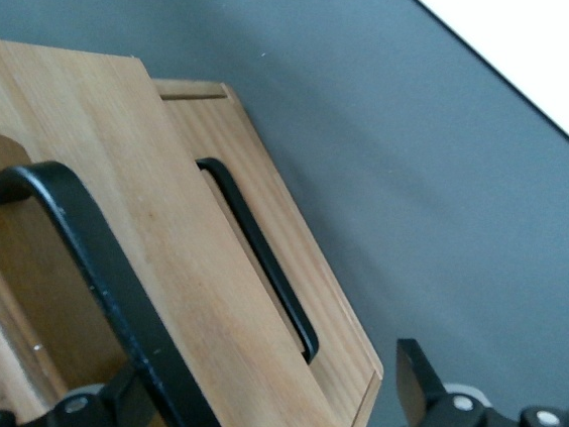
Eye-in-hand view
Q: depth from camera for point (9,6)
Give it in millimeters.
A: 479 millimeters
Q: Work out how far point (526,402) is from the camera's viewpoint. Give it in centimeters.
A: 34.7 centimeters
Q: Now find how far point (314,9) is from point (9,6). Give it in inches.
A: 15.5 inches
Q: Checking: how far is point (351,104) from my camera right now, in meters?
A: 0.340 meters
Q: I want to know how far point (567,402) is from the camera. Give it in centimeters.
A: 33.0 centimeters
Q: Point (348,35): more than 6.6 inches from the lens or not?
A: yes
